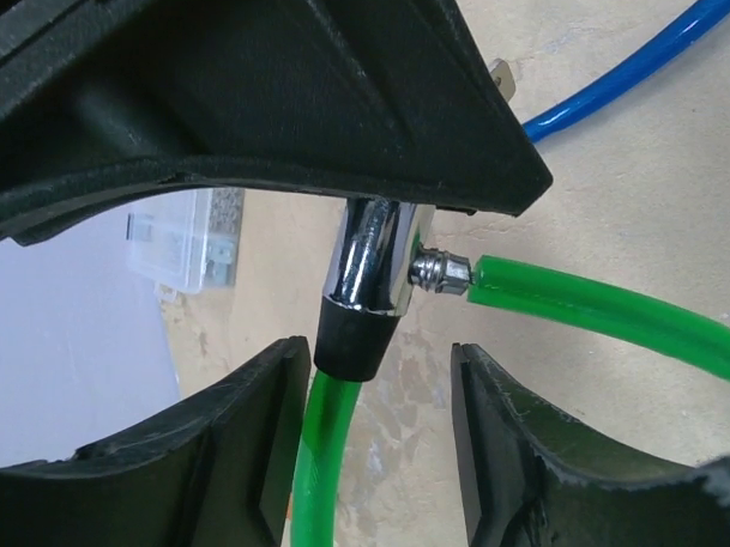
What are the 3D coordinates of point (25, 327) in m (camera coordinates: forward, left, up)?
(0.494, 0.310, -0.050)

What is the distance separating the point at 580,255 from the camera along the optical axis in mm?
237

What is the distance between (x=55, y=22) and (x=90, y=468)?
62 millimetres

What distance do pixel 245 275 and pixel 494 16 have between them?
0.936 ft

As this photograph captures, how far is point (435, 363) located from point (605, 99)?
0.543 ft

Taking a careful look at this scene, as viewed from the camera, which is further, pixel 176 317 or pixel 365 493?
pixel 176 317

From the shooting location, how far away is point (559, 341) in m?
0.24

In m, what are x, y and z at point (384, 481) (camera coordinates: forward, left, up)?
(0.326, -0.013, -0.133)

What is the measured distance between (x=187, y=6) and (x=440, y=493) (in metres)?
0.28

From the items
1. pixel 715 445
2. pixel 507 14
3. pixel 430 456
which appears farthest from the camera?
pixel 430 456

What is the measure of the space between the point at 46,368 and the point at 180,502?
0.50m

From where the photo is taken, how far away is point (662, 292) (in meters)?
0.21

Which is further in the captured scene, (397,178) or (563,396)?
(563,396)

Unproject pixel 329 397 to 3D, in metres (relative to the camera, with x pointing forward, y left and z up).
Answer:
(0.134, 0.009, -0.032)

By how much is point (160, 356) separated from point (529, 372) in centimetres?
42.2

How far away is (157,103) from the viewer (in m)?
0.09

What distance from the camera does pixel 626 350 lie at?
0.724 ft

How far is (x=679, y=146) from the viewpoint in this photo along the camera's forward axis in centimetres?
20.6

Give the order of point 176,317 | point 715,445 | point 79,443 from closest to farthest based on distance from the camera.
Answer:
point 715,445 < point 79,443 < point 176,317

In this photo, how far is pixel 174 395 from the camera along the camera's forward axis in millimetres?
538

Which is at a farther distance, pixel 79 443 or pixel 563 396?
pixel 79 443

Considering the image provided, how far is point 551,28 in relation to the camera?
25.0cm

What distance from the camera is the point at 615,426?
0.22 m
